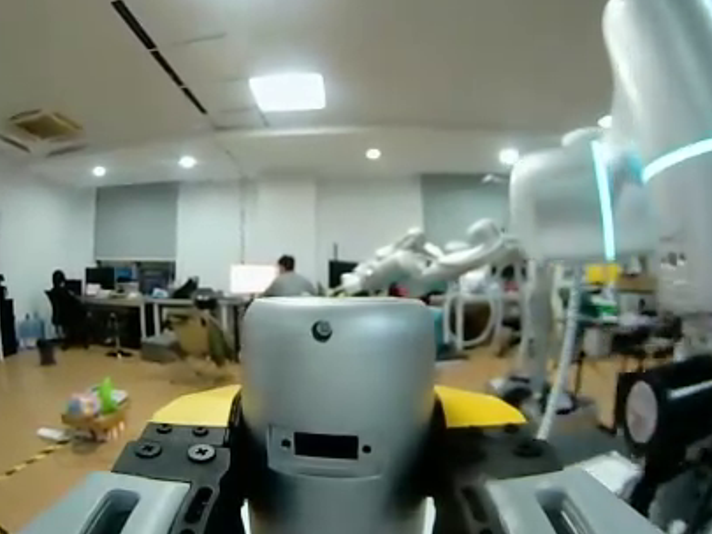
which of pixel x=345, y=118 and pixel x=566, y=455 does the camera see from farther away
The more distant is pixel x=345, y=118.

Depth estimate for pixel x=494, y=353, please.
Close to 424 centimetres.

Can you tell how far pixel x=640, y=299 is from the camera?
About 321 centimetres.

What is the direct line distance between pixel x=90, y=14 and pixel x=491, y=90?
Just about 321 centimetres.

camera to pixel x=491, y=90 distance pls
290 centimetres.

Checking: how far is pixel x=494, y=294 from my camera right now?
About 440 centimetres.

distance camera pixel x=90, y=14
Around 143 centimetres.

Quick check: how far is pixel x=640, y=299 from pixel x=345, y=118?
About 377 centimetres.

